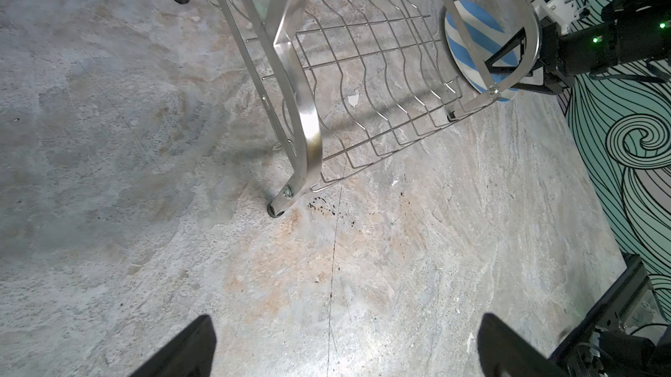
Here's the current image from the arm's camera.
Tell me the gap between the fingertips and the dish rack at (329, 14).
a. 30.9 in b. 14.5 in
b

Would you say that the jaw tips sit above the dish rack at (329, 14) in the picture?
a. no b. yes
a

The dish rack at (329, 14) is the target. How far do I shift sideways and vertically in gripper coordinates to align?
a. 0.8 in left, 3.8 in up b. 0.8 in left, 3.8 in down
a

